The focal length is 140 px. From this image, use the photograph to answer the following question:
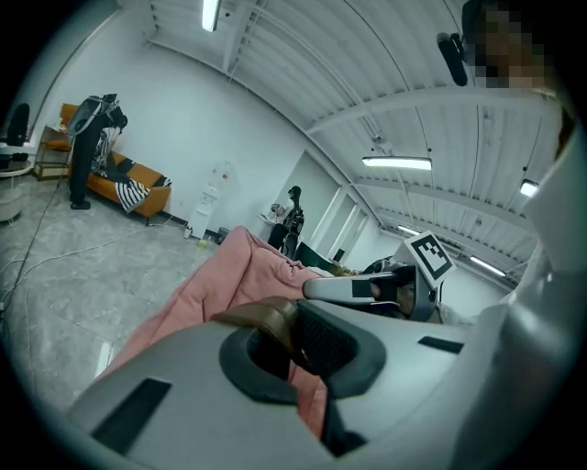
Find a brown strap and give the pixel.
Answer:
[267, 316]

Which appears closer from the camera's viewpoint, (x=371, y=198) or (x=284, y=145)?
(x=284, y=145)

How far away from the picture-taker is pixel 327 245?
13.515ft

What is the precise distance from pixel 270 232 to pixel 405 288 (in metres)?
2.467

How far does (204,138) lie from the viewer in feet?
5.581

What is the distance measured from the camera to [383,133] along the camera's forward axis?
1.630 meters

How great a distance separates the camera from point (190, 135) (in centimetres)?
157.5

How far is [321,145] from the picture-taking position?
2.643m

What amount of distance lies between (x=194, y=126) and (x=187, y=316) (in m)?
2.623

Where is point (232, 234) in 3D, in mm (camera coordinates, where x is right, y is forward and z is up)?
(-242, 514, -1)

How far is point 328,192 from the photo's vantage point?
352.4 cm

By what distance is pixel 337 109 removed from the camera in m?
1.677

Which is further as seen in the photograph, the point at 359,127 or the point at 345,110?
the point at 359,127

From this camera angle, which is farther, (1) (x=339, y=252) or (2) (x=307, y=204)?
(1) (x=339, y=252)

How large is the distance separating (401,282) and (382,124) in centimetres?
244.5

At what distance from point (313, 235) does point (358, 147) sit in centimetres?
236.0

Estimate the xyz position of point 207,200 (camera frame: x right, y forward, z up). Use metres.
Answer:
(-1.308, 1.861, 0.511)

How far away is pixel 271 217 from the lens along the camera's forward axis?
2.775 m
